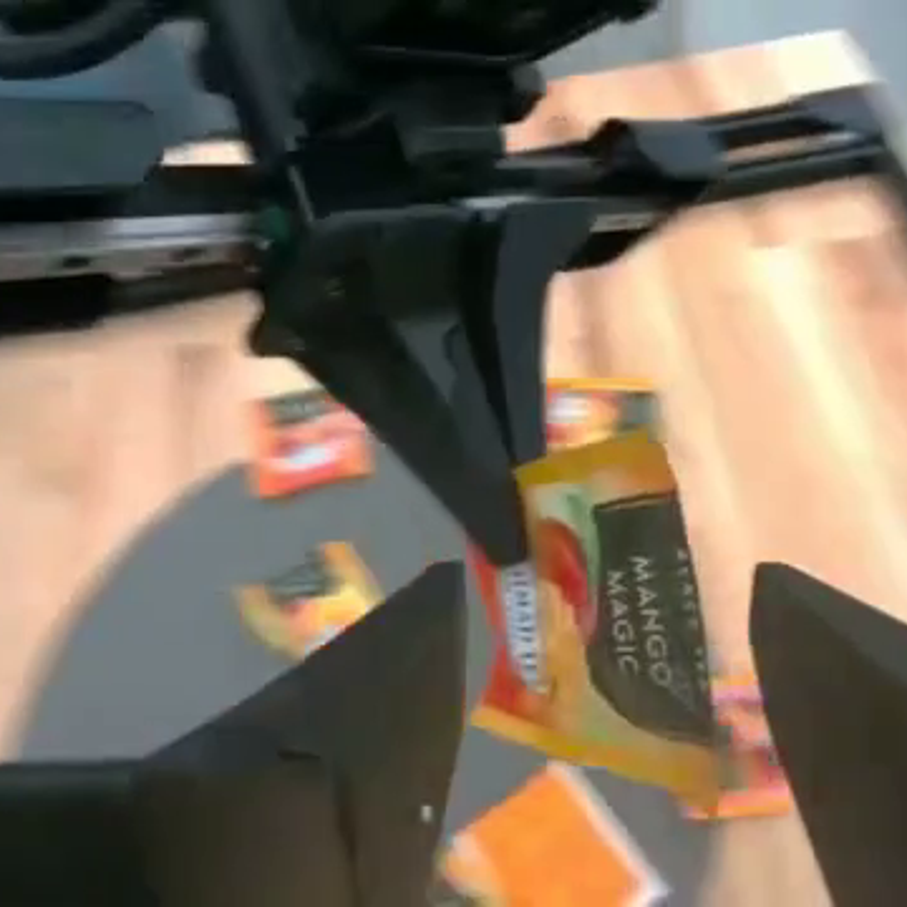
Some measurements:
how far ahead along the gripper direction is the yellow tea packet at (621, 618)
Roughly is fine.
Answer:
4 centimetres
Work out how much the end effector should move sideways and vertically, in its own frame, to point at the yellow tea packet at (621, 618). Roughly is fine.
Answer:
1 centimetre to the right, 3 centimetres down
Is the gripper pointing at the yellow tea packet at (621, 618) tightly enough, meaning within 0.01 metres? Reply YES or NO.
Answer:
NO
